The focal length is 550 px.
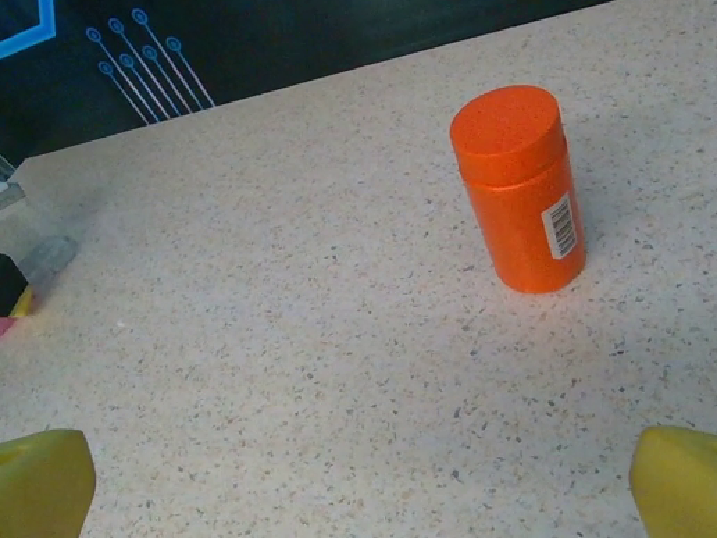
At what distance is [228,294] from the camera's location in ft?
1.388

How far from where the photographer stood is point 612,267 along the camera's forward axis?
0.305 m

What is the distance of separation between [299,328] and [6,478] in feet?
0.977

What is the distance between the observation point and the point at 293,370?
0.351 m

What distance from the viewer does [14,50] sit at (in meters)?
0.655

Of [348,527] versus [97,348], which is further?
[97,348]

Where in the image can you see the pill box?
(45,255)

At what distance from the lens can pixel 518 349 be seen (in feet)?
0.975

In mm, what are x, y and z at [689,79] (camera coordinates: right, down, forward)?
(229, -130, 371)

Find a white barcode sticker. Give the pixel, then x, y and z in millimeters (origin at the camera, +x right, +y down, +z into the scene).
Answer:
(560, 228), at (102, -20, 276)

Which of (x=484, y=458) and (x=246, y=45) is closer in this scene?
(x=484, y=458)

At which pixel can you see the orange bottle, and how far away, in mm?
(521, 186), 251 mm

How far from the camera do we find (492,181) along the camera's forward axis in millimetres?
252

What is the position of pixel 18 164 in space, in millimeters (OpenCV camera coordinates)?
(-530, -162, 831)

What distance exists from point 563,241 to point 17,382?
0.450 m

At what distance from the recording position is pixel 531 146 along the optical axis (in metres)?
0.237

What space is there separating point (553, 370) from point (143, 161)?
532mm

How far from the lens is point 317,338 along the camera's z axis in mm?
359

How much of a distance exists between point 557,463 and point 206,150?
478 mm

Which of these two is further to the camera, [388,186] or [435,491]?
[388,186]
